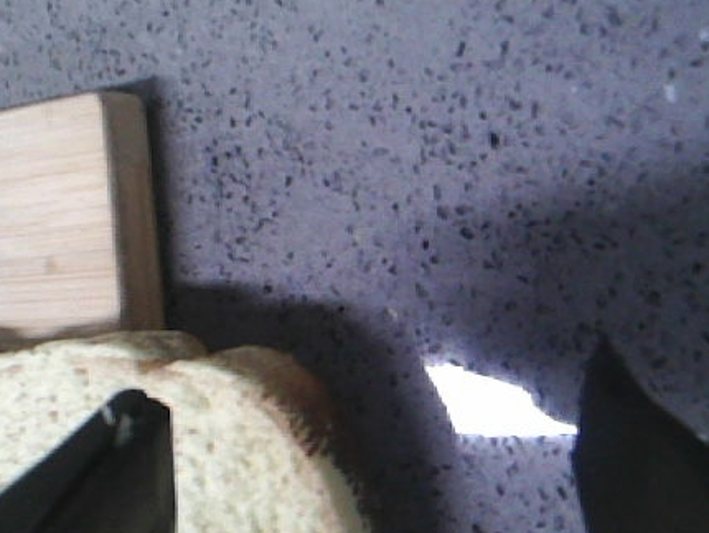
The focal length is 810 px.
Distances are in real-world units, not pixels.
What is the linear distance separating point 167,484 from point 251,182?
0.101m

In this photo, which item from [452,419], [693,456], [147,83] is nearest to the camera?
[693,456]

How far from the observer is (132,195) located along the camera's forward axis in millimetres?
206

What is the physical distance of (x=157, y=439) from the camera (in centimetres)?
10.9

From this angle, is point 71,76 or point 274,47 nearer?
point 274,47

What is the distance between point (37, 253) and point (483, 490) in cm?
12.8

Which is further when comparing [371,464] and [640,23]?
[371,464]

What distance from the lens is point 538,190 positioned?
17.0cm

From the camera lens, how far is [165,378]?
17.7 cm

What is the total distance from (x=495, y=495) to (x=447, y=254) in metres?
0.053

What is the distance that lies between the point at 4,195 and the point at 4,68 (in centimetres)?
4.5

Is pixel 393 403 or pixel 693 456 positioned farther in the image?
pixel 393 403

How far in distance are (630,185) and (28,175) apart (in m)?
0.149

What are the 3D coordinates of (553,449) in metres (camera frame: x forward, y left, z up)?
(0.173, -0.042, -0.038)

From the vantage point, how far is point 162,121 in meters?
0.213

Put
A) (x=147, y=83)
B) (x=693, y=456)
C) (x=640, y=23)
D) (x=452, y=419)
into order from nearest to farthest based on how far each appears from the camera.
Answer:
1. (x=693, y=456)
2. (x=640, y=23)
3. (x=452, y=419)
4. (x=147, y=83)

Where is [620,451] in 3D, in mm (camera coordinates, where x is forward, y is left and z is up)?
(97, -31, -22)

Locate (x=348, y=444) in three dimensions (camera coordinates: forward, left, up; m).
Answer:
(0.184, 0.001, -0.040)

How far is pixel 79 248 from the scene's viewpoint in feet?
0.680

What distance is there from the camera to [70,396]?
0.191 metres

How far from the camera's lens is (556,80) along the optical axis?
16.7cm

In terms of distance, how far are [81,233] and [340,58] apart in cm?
7.9

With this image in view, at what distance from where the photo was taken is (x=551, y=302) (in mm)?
171
